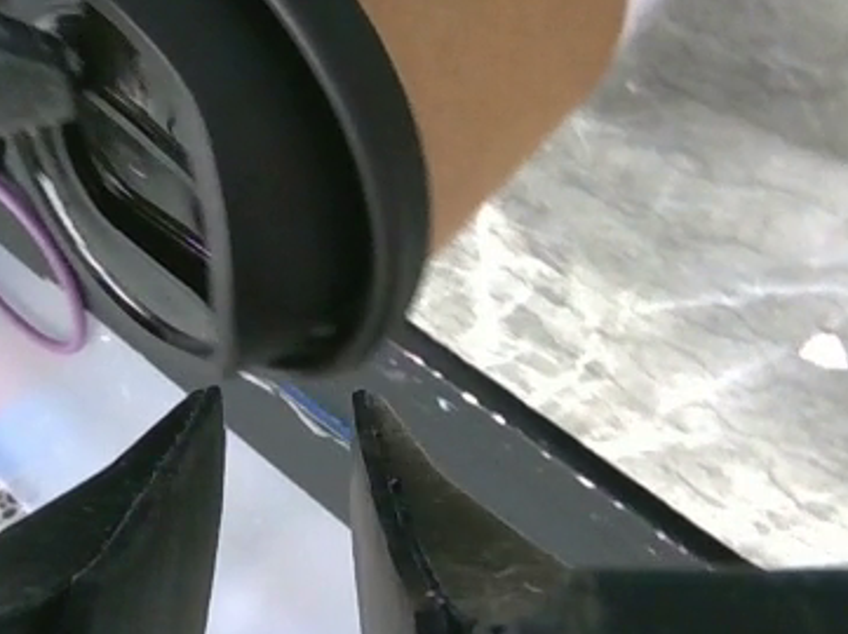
If the image were mistakenly rotated a full 360 degrees, which side of centre would the black lid located at x=238, y=165 land on, left or right?
a) left
b) right
-> a) left
Which way should a virtual pan shift the view, left or right, so that the black lid located at x=238, y=165 drifts toward the centre?
a) left
b) right
-> a) left
